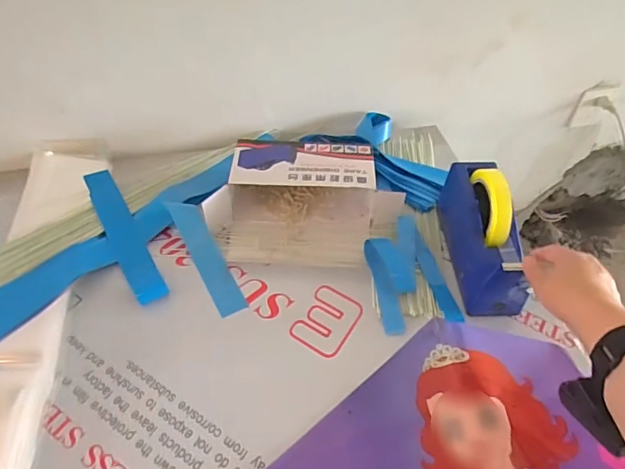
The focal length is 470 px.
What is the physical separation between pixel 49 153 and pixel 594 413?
0.79 m

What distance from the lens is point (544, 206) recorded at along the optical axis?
4.459 ft

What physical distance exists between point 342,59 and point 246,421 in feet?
2.26

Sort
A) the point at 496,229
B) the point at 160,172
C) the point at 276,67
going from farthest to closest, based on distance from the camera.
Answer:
the point at 276,67 > the point at 160,172 > the point at 496,229

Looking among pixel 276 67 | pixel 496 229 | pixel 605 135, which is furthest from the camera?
pixel 605 135

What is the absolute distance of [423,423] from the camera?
0.52 metres

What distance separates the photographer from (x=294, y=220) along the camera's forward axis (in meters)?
0.71

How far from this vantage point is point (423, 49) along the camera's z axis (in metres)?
0.88

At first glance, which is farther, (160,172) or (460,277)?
(160,172)

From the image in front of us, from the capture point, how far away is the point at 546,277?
0.47 m

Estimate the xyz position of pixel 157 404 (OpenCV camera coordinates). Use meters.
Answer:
(-0.175, 0.191, 0.528)

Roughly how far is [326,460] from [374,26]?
29.97 inches

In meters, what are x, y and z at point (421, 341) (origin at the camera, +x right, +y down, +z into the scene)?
(0.137, 0.134, 0.587)

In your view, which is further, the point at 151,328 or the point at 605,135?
the point at 605,135

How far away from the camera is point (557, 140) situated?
103.1 cm

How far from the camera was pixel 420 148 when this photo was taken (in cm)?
82.8

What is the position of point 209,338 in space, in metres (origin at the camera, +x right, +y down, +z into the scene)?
(-0.129, 0.129, 0.586)

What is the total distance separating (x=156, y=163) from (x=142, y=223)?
16.6 cm

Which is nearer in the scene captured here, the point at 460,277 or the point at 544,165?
the point at 460,277

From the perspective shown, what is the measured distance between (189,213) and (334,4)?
0.52 meters

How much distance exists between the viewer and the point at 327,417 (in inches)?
20.52

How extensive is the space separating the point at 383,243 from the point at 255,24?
0.53 m

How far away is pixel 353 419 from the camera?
0.52 m
